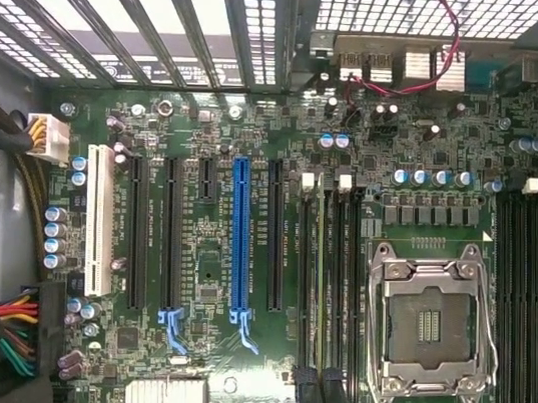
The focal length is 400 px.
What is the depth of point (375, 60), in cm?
23.1
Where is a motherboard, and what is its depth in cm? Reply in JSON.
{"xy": [244, 241], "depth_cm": 23.2}
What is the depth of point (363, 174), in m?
0.245
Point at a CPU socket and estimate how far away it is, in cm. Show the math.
Location: (432, 348)
Opposite edges: (431, 259), (431, 395)
Span in pixels = 395 - 259 = 136 px
Real span ≈ 8.3 cm
Depth = focal length × real span / span in pixels = 400 × 8.3 / 136 = 24.4 cm
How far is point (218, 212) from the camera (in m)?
0.240
